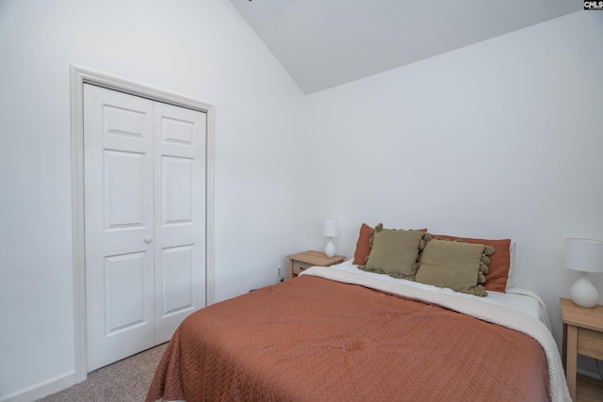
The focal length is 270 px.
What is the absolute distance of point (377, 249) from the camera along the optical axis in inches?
89.4

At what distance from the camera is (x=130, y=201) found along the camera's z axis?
2.04 meters

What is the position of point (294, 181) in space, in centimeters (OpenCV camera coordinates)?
(-9, -25, 341)

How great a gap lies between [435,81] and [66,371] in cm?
360

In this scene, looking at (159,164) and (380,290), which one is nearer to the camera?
(380,290)

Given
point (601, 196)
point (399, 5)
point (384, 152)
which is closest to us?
point (601, 196)

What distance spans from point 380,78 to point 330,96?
633 mm

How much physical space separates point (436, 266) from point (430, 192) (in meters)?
0.81

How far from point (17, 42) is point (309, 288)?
7.59ft

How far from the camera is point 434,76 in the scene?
2434mm

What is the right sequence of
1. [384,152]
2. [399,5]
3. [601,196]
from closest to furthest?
[601,196] < [399,5] < [384,152]

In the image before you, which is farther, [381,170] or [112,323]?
[381,170]

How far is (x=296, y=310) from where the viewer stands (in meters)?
1.51

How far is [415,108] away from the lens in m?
2.55

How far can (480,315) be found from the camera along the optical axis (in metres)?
1.44

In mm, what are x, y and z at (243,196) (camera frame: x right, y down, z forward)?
(-610, -50, 2805)

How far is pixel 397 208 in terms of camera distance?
268 cm

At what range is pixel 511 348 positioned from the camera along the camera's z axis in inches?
45.4

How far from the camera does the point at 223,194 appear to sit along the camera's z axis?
8.62 ft

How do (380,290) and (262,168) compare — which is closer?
(380,290)

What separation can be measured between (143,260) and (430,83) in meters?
2.93

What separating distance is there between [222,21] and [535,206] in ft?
10.2

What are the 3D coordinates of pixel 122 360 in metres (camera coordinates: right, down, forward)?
(-1.35, 1.20, 2.01)
